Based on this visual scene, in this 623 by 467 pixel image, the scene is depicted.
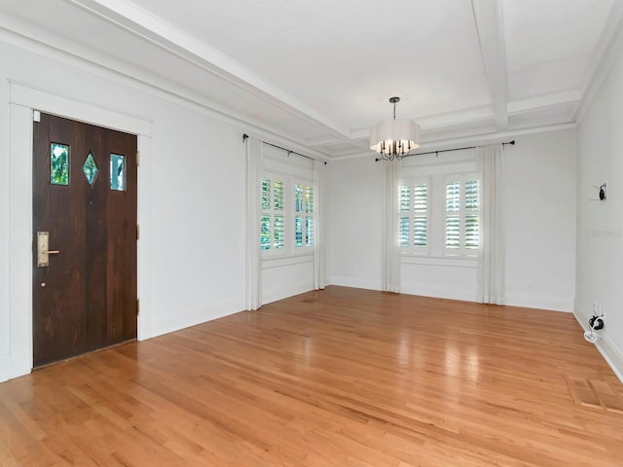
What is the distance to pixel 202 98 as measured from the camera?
170 inches

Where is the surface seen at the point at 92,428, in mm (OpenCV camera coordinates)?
(-1453, 1298, 2160)

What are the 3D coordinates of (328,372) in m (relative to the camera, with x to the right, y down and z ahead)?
(0.16, 1.30, 3.05)

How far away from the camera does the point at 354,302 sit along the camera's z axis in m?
5.92

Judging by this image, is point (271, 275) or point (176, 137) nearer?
point (176, 137)

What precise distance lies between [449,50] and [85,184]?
3953 millimetres

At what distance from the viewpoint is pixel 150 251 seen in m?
3.93

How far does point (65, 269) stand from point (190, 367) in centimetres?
159

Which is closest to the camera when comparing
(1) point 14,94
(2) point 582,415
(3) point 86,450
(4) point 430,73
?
(3) point 86,450

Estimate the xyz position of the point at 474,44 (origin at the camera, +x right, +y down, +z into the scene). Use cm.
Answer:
(156, -182, 312)

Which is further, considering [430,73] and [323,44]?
[430,73]

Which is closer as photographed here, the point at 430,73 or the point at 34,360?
the point at 34,360

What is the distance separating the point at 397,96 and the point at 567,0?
81.7 inches

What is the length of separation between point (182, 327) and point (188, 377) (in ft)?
4.90

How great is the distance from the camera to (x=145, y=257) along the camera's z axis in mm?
3885

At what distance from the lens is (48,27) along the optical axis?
9.29 feet

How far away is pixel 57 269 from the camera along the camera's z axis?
125 inches

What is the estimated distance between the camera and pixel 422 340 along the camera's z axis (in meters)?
3.93

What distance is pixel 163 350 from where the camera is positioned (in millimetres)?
3557

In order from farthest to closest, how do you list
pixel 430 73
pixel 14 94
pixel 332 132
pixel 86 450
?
1. pixel 332 132
2. pixel 430 73
3. pixel 14 94
4. pixel 86 450

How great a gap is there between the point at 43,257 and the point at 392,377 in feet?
11.3

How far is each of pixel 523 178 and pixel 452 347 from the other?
3.55 metres

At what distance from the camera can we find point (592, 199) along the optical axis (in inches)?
156
